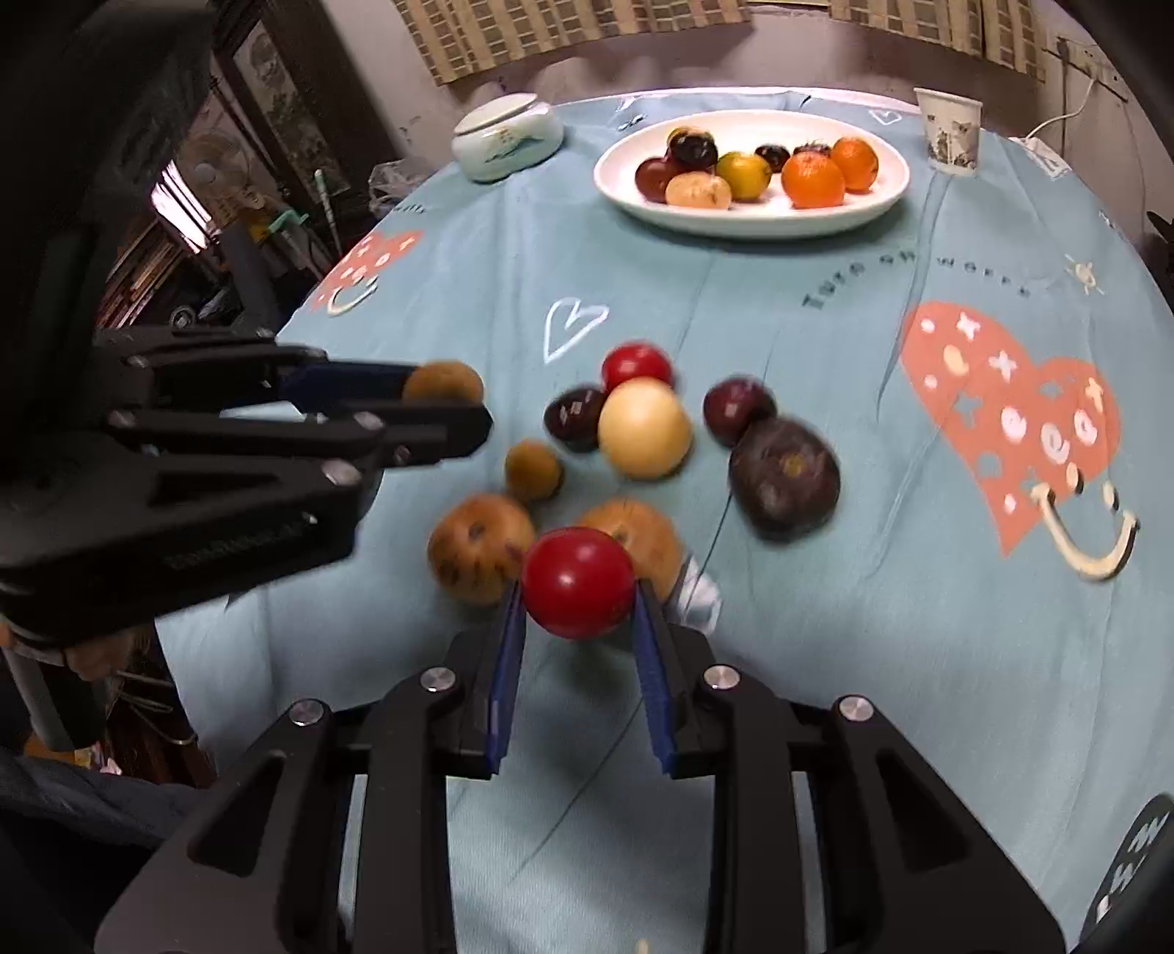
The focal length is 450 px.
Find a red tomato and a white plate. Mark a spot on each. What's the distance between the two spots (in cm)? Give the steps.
Red tomato: pixel (577, 574), depth ≈ 10.5 cm
White plate: pixel (743, 130), depth ≈ 31.7 cm
Gap in the image plane ≈ 39.2 cm
Depth gap = 31.7 - 10.5 = 21.2 cm
Distance = √(gap in the image plane² + depth gap²) = √(39.2² + 21.2²) = 44.6 cm
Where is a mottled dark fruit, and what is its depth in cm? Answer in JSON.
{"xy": [784, 475], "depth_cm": 15.1}
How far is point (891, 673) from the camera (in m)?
0.121
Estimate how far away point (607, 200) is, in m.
0.326
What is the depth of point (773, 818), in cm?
4.3
